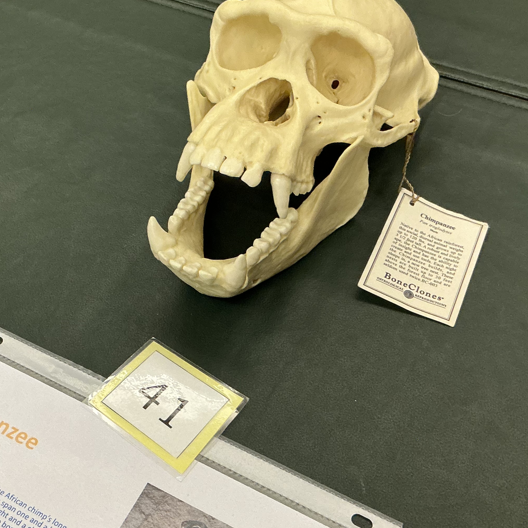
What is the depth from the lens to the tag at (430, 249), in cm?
47.3
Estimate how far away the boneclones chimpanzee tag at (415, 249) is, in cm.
47.3
